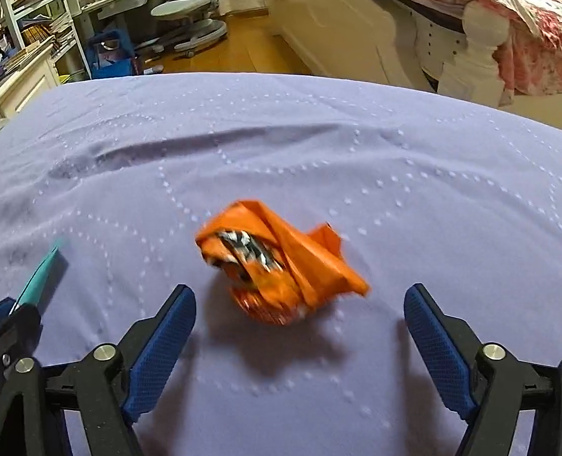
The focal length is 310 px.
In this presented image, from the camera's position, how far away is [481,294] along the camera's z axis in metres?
0.118

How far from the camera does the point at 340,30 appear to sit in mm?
970

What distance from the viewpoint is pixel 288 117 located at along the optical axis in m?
0.209

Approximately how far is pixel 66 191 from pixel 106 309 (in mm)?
113

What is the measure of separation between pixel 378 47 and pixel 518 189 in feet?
2.599

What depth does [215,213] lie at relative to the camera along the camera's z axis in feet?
0.545

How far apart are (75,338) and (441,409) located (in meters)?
0.169

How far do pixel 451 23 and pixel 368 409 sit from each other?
63.8 centimetres

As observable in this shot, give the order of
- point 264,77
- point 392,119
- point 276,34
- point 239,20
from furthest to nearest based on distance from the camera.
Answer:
point 239,20 → point 276,34 → point 264,77 → point 392,119

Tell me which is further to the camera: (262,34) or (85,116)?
(262,34)

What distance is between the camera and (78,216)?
0.577ft

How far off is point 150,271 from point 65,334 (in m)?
0.062

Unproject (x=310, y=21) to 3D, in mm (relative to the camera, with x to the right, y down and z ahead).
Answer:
(128, -992, 1263)

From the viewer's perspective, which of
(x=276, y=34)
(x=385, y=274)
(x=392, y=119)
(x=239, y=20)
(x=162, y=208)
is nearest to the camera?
(x=385, y=274)

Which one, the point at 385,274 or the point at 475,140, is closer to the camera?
the point at 385,274

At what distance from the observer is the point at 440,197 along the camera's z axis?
0.503ft

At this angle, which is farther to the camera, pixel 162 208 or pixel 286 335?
pixel 162 208

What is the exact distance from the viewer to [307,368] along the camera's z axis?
11.3 cm

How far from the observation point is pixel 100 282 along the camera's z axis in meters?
0.146

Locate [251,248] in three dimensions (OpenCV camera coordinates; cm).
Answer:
(-1.0, 0.7, 10.7)

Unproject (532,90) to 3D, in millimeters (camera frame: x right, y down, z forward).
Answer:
(622, -334, 525)

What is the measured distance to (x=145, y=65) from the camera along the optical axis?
1.849 metres

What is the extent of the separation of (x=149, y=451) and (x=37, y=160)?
0.273 metres
